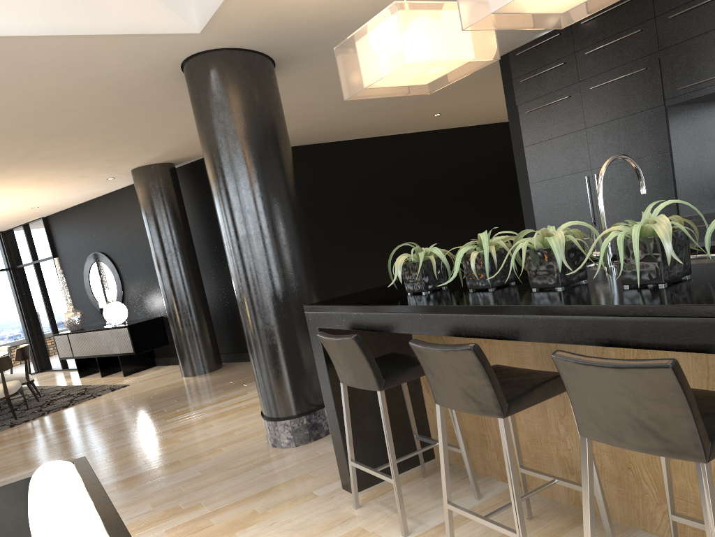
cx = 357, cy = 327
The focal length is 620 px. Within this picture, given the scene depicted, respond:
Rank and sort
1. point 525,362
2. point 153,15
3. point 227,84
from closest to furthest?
point 525,362 → point 153,15 → point 227,84

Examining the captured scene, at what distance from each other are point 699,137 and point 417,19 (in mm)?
3215

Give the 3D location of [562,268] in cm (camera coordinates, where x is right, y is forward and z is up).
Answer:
(70, 211, 20)

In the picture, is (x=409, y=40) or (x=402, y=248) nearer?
(x=409, y=40)

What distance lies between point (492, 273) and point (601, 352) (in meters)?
0.54

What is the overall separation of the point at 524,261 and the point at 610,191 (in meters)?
3.48

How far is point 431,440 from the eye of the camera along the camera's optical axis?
3235 millimetres

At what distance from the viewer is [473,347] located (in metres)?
2.04

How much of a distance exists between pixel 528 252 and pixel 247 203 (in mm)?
2462

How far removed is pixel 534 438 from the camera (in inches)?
114

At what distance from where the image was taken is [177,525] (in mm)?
3469

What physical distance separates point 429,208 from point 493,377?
7.91m

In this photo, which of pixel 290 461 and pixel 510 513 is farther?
pixel 290 461

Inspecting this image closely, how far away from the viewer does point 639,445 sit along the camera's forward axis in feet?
5.35

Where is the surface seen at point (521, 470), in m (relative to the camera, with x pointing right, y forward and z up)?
(0.71, 2.68, -0.62)

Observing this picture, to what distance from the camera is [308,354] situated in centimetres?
444

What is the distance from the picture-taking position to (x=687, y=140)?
4.69 metres

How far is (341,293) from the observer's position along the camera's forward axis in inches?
352

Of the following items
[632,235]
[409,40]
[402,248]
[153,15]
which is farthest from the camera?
[402,248]

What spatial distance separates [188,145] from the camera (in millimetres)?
6958

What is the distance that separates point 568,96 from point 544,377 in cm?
379

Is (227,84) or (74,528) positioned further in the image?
(227,84)

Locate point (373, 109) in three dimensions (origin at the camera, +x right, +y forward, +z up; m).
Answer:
(0.19, 7.08, 2.50)
